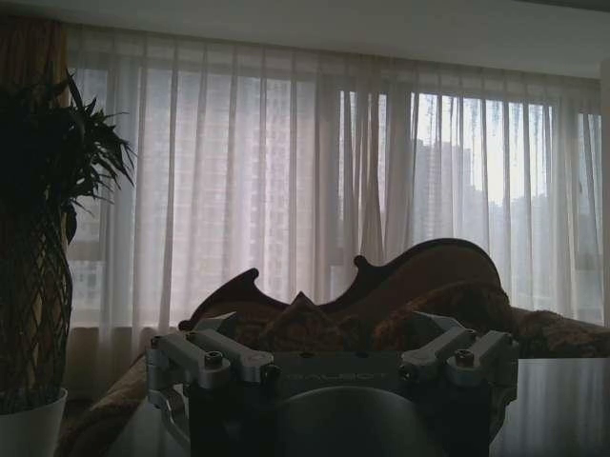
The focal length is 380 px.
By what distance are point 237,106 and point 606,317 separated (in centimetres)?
264.8

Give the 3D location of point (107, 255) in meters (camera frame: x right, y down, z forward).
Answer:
(-1.230, 0.151, 2.315)

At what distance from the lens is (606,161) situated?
2259mm

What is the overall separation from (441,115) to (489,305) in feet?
5.07

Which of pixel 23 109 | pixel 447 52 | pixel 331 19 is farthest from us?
pixel 447 52

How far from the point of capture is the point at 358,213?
100.94 inches

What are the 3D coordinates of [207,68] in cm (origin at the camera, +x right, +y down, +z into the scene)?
(-64.0, -107.1, 244.1)

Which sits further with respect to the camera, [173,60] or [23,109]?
[173,60]

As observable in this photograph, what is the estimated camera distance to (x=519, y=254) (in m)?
2.71

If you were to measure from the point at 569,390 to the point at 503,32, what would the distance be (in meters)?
2.15

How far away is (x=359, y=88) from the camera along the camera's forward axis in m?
2.60

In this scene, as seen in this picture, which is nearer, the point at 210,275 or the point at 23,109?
the point at 23,109

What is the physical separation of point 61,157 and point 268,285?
1.35m

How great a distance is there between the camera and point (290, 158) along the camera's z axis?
8.208 feet

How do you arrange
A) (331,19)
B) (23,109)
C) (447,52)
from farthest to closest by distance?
(447,52)
(331,19)
(23,109)

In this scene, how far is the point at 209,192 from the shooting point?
241.3cm

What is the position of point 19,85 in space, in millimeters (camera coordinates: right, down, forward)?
(-1601, -820, 2086)

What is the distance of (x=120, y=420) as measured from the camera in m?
0.86

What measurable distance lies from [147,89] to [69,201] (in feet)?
3.47

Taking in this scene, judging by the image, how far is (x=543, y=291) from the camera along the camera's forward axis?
9.011 feet

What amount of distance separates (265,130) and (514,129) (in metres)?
1.84

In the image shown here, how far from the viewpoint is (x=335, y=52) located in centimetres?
256.8
